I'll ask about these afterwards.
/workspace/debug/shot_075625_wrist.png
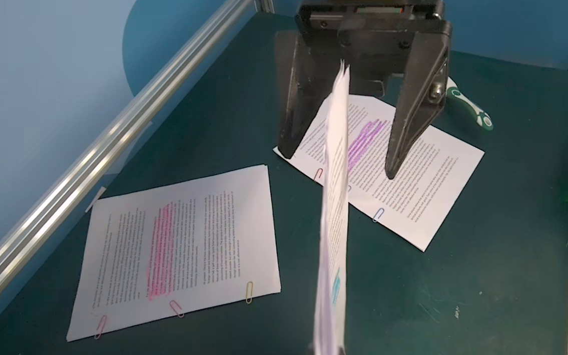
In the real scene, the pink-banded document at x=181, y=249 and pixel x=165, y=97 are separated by 24.7 cm, point to point.
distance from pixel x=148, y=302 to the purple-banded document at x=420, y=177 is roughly 44.0 cm
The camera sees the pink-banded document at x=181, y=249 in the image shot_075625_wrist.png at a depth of 53.2 cm.
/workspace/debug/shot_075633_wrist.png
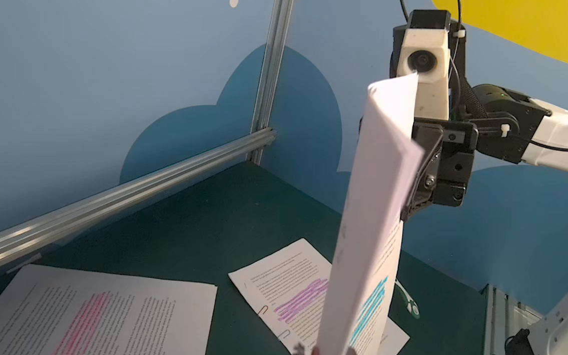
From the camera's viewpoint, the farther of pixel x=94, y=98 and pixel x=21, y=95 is pixel x=94, y=98.
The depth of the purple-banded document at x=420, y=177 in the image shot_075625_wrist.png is 52.7 cm.
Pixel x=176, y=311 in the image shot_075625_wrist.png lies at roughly 48.6 cm from the camera.
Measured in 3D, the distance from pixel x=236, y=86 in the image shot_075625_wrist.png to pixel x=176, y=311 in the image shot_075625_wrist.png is 40.7 cm.
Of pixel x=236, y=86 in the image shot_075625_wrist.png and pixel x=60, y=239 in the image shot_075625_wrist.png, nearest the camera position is pixel x=60, y=239 in the image shot_075625_wrist.png.
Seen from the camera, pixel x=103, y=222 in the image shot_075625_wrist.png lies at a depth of 57.9 cm.
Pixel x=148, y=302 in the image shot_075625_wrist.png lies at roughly 49.9 cm from the camera.
